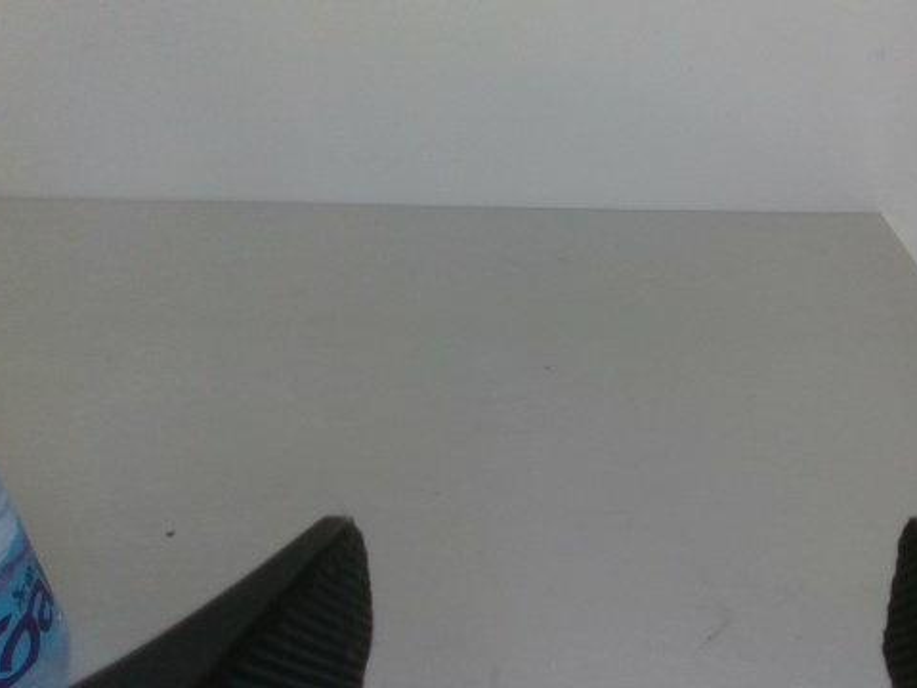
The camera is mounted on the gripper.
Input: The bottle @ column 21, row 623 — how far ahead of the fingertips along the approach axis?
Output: around 10.1 cm
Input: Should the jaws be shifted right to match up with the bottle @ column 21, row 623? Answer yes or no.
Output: no
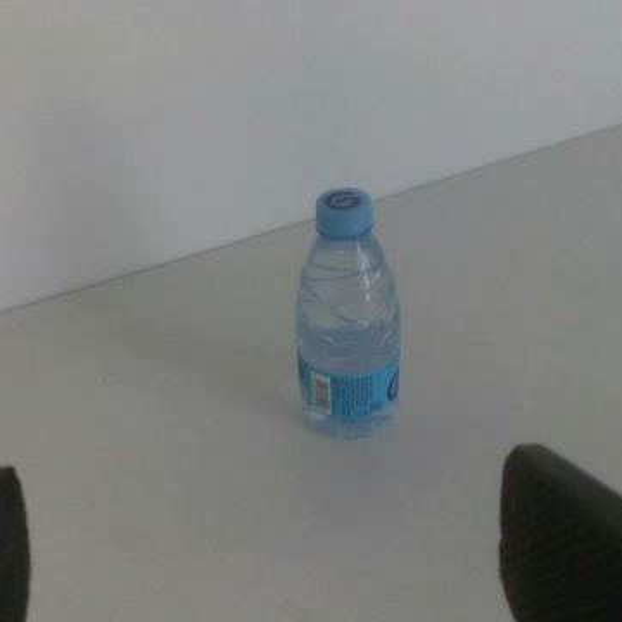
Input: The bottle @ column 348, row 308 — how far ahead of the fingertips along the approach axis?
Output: around 31.6 cm
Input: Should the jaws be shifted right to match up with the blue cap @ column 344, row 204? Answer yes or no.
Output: yes
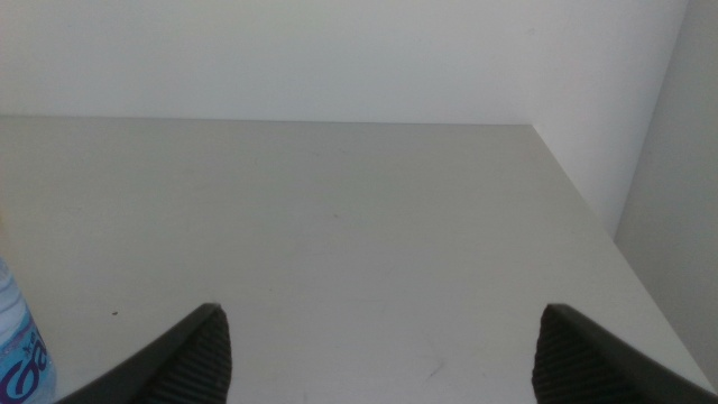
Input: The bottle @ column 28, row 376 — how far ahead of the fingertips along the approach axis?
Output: around 10.0 cm
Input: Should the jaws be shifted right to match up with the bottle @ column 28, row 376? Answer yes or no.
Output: no
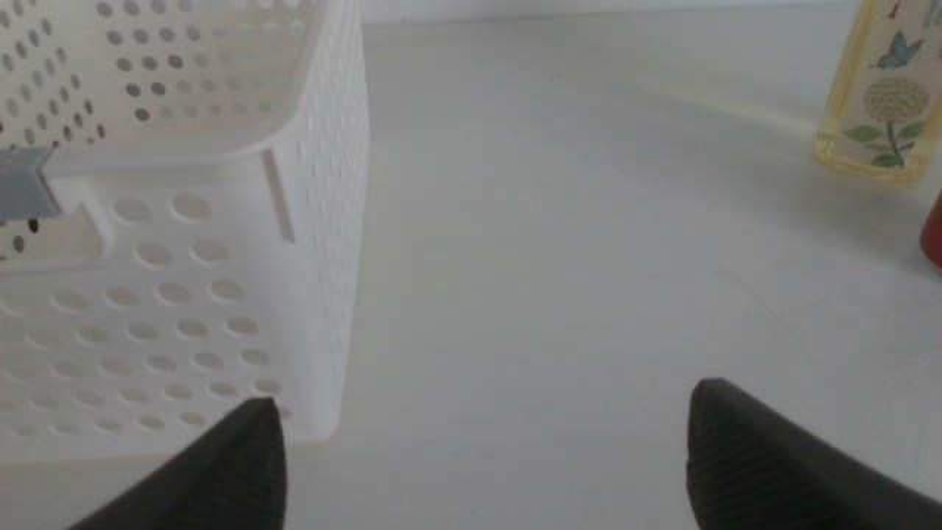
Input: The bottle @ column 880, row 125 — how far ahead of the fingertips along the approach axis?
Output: around 25.6 cm
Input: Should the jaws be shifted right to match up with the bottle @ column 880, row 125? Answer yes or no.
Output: yes
